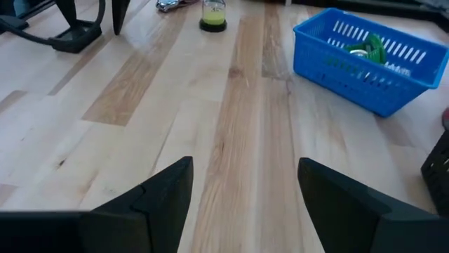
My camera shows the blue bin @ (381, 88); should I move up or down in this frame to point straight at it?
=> up
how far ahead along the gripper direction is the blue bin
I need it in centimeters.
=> 14.2
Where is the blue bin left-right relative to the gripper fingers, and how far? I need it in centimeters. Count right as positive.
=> +15.4
